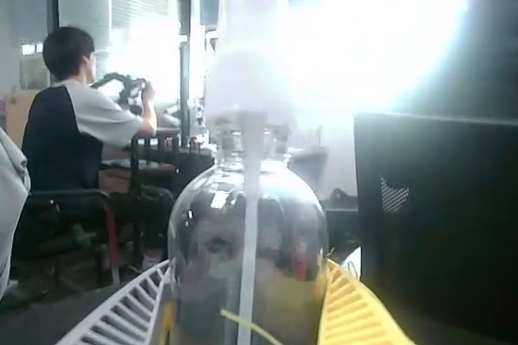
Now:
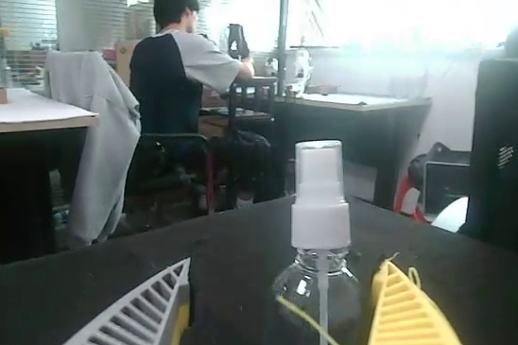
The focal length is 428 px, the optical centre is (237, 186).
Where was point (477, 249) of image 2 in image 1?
hidden
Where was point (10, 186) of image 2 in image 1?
out of view
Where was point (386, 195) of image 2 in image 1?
hidden
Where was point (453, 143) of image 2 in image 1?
[349, 188]
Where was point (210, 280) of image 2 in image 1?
out of view
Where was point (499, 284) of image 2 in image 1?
out of view
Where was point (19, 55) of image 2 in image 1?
out of view
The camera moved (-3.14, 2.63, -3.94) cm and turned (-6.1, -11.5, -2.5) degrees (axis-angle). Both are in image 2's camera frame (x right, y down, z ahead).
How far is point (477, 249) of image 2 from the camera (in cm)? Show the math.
Same point in image 1: hidden, so can't triangulate
Depth ≈ 44.4 cm
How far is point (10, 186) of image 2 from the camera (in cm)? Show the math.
Same point in image 1: out of view, so can't triangulate
Depth ≈ 118.5 cm
